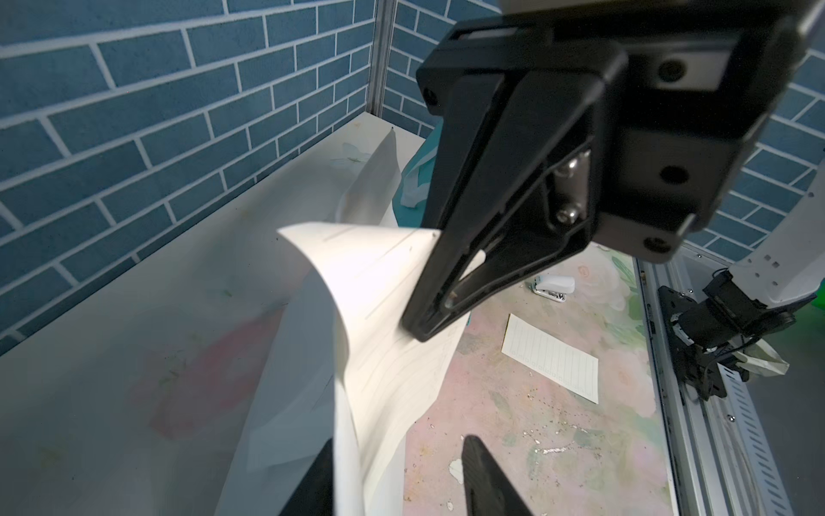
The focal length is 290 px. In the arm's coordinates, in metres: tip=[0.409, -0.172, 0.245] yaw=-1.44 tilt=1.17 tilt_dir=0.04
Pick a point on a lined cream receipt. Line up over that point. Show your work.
Lined cream receipt: pixel (368, 260)
Where the gripper would land: (354, 501)
Offset right in the picture ≈ -0.019 m (as if seen from straight overhead; perspective puts the point's pixel right of the landing spot)
Offset up in the picture ≈ 0.030 m
Picture right, in the arm's axes = (cos(yaw), sin(yaw)) = (cos(-1.44), sin(-1.44)) = (0.130, -0.991)
Picture up, in the arm's axes = (-sin(yaw), cos(yaw)) = (0.991, 0.130)
Move = offset right × picture right + offset up × picture up = -0.019 × (0.130, -0.991) + 0.030 × (0.991, 0.130) = (0.027, 0.023) m
Goal = tip + move = (0.409, -0.172) + (0.027, 0.023) = (0.436, -0.149) m
Length of the move = √(0.027² + 0.023²) = 0.035 m
Lined up before the move (within 0.02 m)? 0.035 ≥ 0.02, so no
